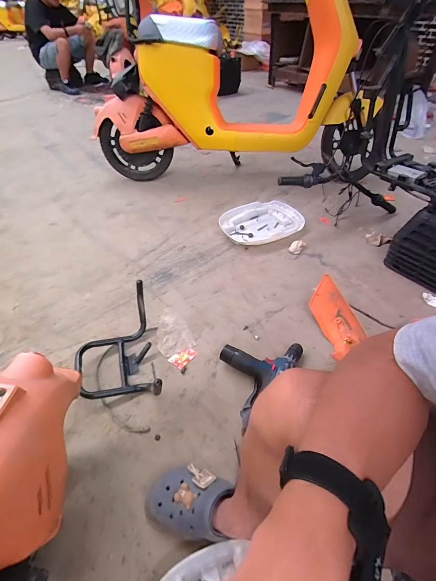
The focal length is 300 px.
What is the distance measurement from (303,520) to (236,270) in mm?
935

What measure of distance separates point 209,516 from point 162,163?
1543 mm

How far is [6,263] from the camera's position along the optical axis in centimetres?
121.0

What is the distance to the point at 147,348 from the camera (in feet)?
2.843

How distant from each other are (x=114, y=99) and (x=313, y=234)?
1.121 m

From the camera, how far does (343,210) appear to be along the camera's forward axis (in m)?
1.331

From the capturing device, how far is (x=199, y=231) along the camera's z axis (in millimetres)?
1272

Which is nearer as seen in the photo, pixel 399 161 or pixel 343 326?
pixel 343 326

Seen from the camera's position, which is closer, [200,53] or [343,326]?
[343,326]

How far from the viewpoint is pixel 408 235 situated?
973 mm

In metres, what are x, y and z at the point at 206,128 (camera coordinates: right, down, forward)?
(-0.054, -0.791, 1.416)

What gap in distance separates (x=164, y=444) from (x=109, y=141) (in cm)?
146.9

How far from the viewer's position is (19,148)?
201.0cm

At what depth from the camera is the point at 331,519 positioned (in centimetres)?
19.1

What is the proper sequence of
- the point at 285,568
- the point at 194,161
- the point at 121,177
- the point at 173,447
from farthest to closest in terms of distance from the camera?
the point at 194,161 → the point at 121,177 → the point at 173,447 → the point at 285,568

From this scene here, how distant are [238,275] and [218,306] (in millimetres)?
160

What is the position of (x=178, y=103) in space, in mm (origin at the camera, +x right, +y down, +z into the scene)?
(-178, -860, 1336)

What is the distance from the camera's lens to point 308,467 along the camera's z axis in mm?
219

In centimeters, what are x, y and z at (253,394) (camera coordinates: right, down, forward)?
(9.3, 26.1, 77.8)

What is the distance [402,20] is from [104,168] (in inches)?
60.33

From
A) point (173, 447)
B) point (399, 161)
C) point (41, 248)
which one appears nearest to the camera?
point (173, 447)

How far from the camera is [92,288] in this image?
3.535 ft

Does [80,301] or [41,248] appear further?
[41,248]
